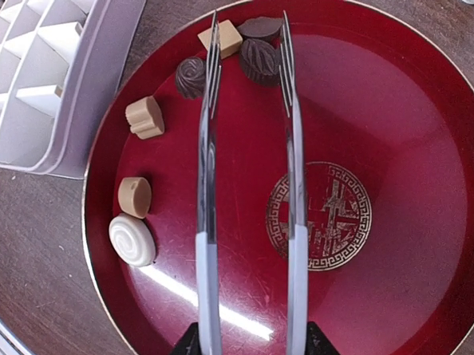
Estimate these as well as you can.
### Which way, left or right, is the correct direction to pan the camera to centre the red plate at pixel <389, 159>?
Right.

### Which side should I shove the white swirl from, left or right, so it slides out of the frame across the more distant side edge?
Left.

### Which border of the image, right or left, is farther from the white swirl?
Right.

### For someone standing behind the camera and looking the same way, is the red plate at pixel <389, 159> to their right or left?
Right.

